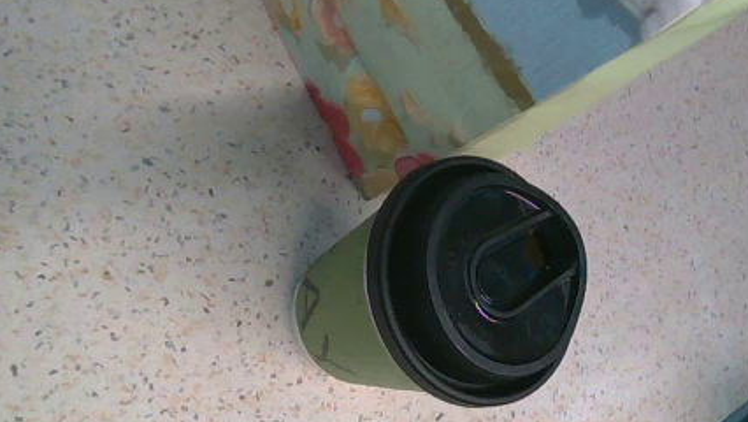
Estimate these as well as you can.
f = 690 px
> How far should the jaws open to grab the black lid at (476, 271) (inches)?
From the image, the width of the black lid at (476, 271) is estimated at 3.2 in.
> What's the camera depth reading for the black lid at (476, 271) (inches)?
Seen from the camera, the black lid at (476, 271) lies at a depth of 9.1 in.
